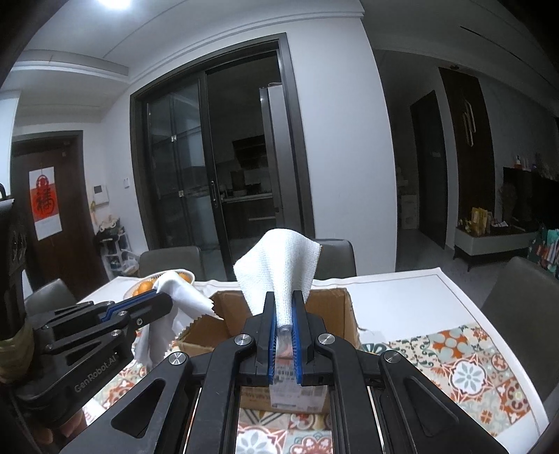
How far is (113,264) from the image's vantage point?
66.88 inches

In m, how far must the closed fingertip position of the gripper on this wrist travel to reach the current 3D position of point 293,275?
0.017

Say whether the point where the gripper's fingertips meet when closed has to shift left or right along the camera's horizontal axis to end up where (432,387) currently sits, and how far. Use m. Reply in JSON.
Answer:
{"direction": "right", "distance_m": 0.048}

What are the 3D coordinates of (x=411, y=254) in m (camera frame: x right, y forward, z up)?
(1.605, 2.336, -0.167)

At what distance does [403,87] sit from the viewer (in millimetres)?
2226

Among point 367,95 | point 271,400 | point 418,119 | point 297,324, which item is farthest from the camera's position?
point 418,119

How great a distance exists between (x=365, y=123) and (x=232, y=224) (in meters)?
2.858

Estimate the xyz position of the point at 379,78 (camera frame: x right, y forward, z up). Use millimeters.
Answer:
(653, 1036, 1099)

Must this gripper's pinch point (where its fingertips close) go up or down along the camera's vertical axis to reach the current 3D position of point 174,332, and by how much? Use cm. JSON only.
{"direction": "down", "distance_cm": 3.6}

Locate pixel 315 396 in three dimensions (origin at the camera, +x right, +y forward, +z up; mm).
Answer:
(42, 223, -201)

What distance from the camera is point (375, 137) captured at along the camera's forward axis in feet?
3.898

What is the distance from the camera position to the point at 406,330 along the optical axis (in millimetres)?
378

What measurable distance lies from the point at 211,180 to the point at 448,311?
1650 mm

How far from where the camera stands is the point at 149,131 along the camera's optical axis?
1.553 meters

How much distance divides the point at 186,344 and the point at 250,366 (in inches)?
8.45

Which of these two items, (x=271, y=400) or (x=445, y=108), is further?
(x=445, y=108)

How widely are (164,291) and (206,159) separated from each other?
63.63 inches

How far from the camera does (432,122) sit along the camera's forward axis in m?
2.027

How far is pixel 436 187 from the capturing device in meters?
2.353

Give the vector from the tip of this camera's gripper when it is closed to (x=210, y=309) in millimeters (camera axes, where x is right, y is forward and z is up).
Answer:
(-54, 18, -14)

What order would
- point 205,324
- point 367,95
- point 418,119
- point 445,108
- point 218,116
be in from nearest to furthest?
point 205,324, point 367,95, point 445,108, point 418,119, point 218,116

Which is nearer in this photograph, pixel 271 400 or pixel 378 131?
pixel 271 400

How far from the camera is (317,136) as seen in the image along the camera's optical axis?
4.144 feet

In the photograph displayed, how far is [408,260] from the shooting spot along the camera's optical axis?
219.3cm

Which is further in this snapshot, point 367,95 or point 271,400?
point 367,95

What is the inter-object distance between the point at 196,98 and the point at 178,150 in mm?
481

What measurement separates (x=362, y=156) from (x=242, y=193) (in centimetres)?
275.4
